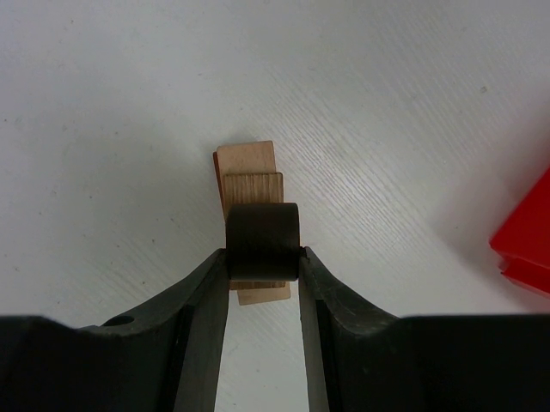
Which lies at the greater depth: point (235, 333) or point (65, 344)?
point (235, 333)

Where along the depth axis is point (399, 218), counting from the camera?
about 22.1 centimetres

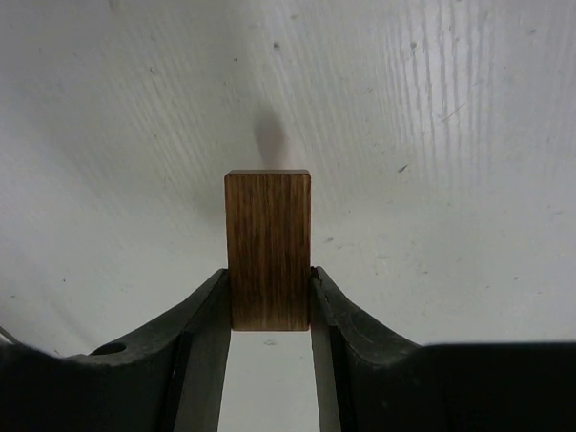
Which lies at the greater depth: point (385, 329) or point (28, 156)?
point (28, 156)

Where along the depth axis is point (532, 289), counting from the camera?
about 20.8 centimetres

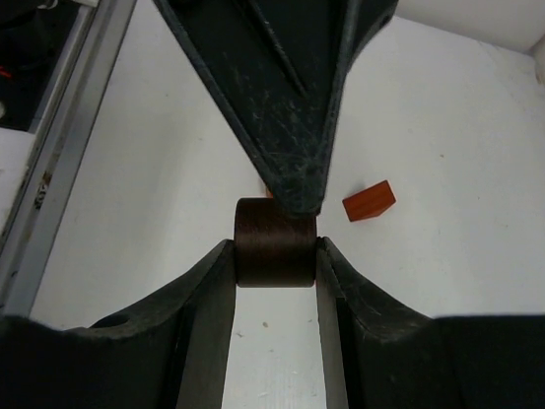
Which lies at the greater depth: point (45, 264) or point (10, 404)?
point (45, 264)

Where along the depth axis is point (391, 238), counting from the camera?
about 45.7 centimetres

